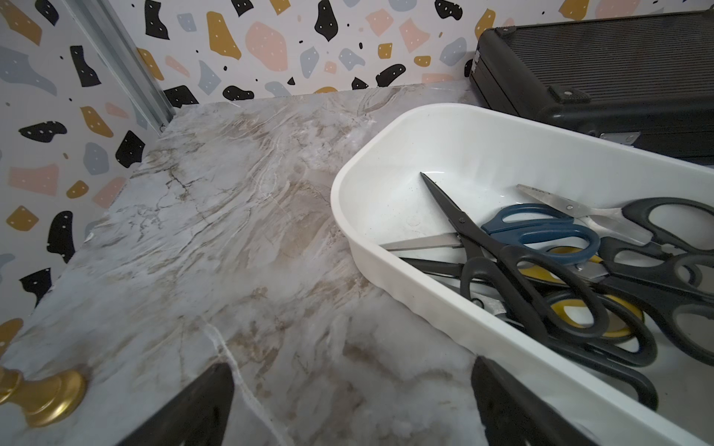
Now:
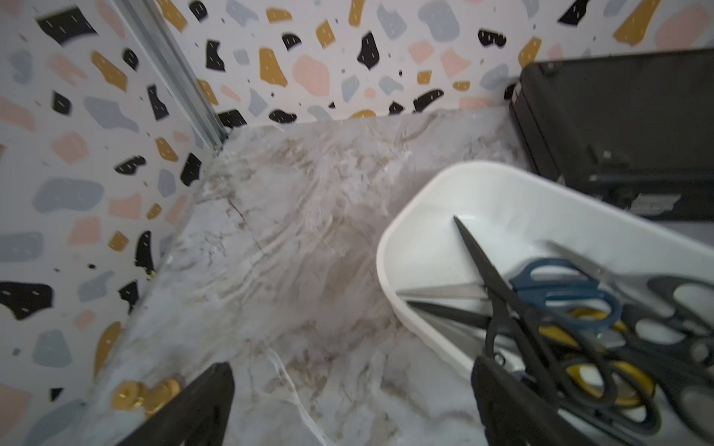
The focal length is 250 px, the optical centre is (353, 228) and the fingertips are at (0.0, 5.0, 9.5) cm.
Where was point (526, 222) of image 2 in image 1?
[494, 168]
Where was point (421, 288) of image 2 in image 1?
[389, 243]
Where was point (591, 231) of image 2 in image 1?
[561, 166]
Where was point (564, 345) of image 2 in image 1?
[546, 282]
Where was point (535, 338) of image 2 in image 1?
[514, 275]
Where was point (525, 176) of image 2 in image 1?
[489, 112]
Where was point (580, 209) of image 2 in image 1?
[548, 141]
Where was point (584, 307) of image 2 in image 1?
[562, 246]
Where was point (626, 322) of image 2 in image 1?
[605, 254]
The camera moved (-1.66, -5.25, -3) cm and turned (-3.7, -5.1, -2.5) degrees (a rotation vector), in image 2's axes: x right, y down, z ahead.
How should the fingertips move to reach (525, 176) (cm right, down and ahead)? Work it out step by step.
Match in image 1: (489, 112)
Lens distortion: small
Without the rotation = (489, 112) rotated by (3.7, 5.1, 2.5) degrees = (531, 92)
Parallax in y = 92 - 176 = -84 px
Pixels from centre = 92 - 228 = -136 px
Depth = (focal length * move down - pixels from centre * move ahead) / parallax = (250 * (-5.25) - (-136) * (-3)) / (-84) = (-1312.5 - 408) / (-84) = -1720.5 / (-84) = 20.5 cm
Right of the camera ≈ 14.1 cm
Down from the camera ≈ -4.0 cm
Offset = (right, down, depth) - fingertips = (14.1, -4.0, 20.5) - (0.0, 5.0, 9.5) = (14.1, -9.0, 11.0) cm
Is that point where the fingertips would close? no
